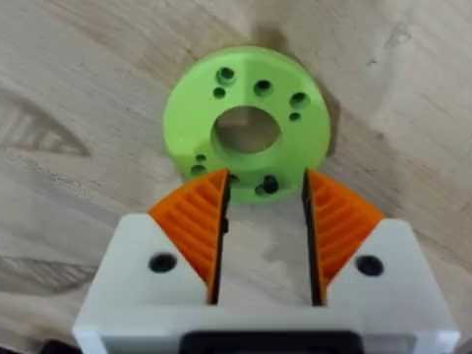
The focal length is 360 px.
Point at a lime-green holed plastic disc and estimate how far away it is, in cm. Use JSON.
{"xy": [248, 77], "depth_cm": 19.2}
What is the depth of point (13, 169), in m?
0.227
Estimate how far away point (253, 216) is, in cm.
24.4
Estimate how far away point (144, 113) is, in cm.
20.5
